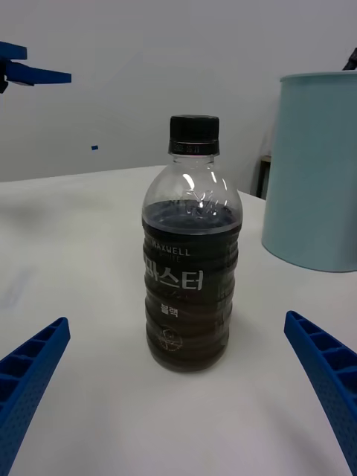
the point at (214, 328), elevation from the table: 42 mm.
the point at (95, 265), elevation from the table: 0 mm.
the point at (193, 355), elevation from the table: 22 mm.
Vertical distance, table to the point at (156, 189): 138 mm.
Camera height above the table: 189 mm.
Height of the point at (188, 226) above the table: 123 mm.
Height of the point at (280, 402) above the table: 0 mm.
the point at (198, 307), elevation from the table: 65 mm.
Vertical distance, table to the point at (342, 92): 201 mm.
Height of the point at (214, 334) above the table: 36 mm.
